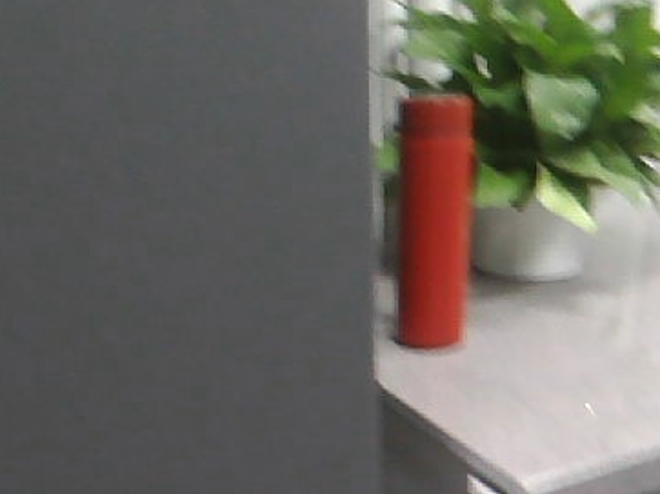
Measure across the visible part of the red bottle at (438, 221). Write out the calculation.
Physical size ~ 7.0 cm
Edge pixels: (398, 221), (470, 222)
Apparent size = sqrt((470 - 398)**2 + (222 - 221)**2) = 72 px
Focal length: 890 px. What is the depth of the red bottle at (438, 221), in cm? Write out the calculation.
Depth = focal length * physical size / apparent size = 890 * 7.0 / 72 = 86.5 cm
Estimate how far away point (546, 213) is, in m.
1.065
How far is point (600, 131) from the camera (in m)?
0.999
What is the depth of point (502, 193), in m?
0.977
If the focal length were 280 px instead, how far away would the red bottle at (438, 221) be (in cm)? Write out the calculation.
Depth = focal length * physical size / apparent size = 280 * 7.0 / 72 = 27.2 cm
